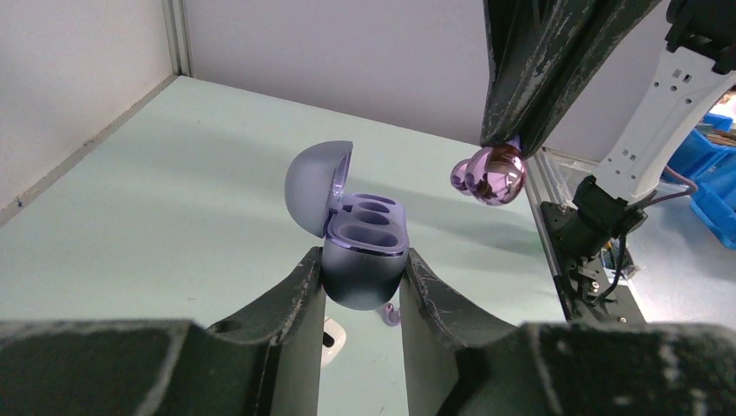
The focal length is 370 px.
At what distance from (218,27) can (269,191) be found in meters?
0.40

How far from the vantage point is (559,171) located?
775 mm

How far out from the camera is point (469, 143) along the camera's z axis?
2.780ft

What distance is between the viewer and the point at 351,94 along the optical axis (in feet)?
2.60

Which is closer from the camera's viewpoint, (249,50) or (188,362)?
(188,362)

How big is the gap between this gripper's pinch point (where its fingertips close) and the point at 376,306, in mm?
62

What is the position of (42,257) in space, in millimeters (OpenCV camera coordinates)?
(-363, 55, 409)

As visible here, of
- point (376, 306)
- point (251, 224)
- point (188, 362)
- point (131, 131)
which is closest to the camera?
point (188, 362)

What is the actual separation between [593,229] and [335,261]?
0.55 meters

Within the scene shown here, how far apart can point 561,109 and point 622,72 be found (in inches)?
30.48

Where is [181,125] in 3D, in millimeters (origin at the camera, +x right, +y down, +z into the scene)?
(-319, -140, 627)

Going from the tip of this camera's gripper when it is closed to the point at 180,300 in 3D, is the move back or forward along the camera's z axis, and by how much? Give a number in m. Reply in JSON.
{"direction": "forward", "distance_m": 0.257}

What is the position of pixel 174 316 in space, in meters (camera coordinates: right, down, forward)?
(-0.207, 0.115, 0.392)

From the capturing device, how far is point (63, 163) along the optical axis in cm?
52.2

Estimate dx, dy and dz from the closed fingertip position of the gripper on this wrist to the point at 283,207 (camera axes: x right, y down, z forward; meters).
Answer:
(-0.124, -0.020, 0.389)

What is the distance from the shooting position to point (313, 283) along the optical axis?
0.10 metres

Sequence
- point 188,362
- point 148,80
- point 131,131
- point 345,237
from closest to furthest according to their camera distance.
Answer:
point 188,362, point 345,237, point 131,131, point 148,80

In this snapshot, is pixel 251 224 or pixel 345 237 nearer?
pixel 345 237

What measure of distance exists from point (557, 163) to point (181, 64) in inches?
32.09

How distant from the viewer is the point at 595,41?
101mm

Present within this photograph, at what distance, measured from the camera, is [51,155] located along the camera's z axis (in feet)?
1.66

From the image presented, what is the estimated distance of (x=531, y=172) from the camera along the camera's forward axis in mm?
751

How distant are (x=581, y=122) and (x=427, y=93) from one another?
1.107ft

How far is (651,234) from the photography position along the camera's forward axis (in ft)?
2.25

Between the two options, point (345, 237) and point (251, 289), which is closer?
point (345, 237)

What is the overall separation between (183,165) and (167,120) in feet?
0.42

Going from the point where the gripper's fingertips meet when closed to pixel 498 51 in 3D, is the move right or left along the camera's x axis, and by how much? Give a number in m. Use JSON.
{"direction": "right", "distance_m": 0.045}
